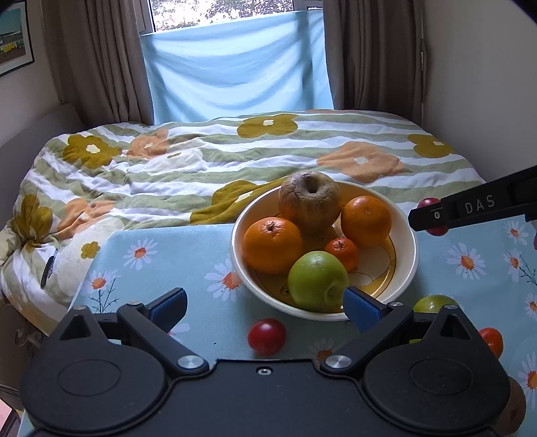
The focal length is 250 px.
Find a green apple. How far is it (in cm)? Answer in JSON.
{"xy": [317, 281], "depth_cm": 19.5}
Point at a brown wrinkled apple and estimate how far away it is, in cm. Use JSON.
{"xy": [309, 202], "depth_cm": 25.3}
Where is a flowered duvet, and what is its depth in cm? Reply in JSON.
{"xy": [201, 161], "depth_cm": 87.9}
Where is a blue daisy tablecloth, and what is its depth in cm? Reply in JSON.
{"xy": [161, 255], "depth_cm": 30.5}
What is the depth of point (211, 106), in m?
1.395
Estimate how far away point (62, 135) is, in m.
0.873
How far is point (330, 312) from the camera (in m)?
0.196
